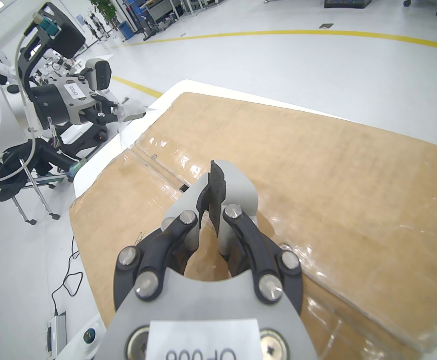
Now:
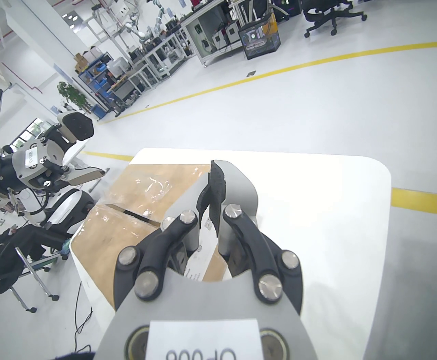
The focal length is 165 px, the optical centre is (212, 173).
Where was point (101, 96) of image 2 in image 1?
[132, 12]
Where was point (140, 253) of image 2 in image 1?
on the gripper
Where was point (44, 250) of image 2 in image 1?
[51, 167]
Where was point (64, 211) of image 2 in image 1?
[75, 133]
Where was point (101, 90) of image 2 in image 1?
[134, 4]
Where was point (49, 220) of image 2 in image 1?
[59, 138]
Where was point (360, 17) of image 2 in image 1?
out of view
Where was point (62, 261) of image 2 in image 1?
[68, 183]
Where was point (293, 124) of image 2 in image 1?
[367, 107]
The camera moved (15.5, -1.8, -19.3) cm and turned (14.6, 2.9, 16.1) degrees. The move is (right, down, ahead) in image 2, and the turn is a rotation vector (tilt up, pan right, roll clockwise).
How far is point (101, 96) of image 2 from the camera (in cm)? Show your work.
Match in image 1: (132, 12)
Lens distortion: too large to triangulate
Depth: about 527.5 cm
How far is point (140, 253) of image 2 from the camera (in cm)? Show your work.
Match in image 1: it moves with the camera, so can't triangulate
Depth: about 7.3 cm
